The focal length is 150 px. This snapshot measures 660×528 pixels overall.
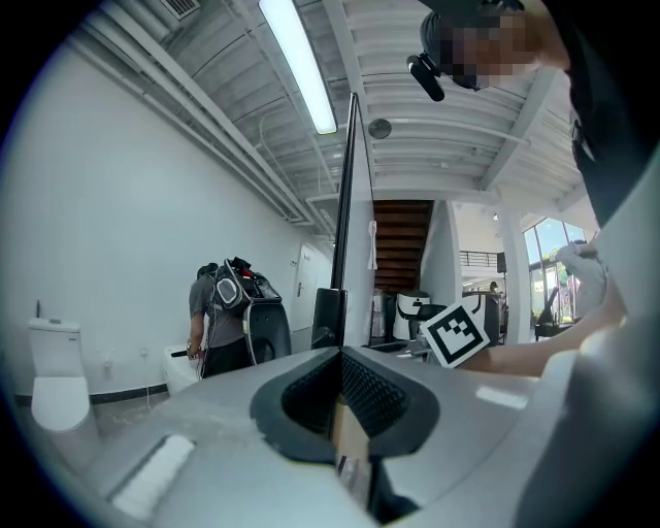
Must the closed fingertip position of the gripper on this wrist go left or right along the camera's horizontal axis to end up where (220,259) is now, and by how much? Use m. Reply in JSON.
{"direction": "left", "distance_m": 1.510}

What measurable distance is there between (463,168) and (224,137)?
9.794 ft

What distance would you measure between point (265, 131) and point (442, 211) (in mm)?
2731

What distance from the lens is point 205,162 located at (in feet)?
4.69

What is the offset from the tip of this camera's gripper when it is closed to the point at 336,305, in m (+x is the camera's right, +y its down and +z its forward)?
(-0.003, -0.007, 0.069)

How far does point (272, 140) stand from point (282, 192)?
0.82m

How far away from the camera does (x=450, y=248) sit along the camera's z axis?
1.85 metres

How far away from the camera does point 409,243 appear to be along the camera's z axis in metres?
2.81

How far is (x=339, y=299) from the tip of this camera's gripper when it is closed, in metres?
0.07

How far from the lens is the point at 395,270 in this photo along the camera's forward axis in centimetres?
329.8

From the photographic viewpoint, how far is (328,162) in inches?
75.31

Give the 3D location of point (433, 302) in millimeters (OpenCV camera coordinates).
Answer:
(1664, 609, 2272)

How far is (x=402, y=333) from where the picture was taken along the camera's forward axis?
223.5 cm

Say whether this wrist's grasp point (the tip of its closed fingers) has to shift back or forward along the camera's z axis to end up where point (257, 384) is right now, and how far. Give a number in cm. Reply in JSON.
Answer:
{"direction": "back", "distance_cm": 5.2}

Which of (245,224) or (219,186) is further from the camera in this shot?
(245,224)

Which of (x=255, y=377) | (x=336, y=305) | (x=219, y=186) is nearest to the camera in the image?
(x=255, y=377)

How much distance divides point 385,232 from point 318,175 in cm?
151.2

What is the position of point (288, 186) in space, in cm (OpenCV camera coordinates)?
(-74.8, -134.7, 240.4)

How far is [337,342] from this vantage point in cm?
16.8

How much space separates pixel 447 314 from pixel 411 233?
2.84 meters

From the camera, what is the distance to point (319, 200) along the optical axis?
247.1 cm

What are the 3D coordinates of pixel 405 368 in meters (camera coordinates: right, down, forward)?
(0.038, 0.053, 0.068)

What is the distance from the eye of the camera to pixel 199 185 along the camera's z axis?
4.687 feet

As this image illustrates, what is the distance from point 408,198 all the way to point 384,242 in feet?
3.44

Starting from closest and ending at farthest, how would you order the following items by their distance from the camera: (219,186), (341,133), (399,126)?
1. (399,126)
2. (341,133)
3. (219,186)

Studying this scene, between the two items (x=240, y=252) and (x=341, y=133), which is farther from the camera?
(x=240, y=252)

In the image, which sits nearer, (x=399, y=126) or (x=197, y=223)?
(x=399, y=126)
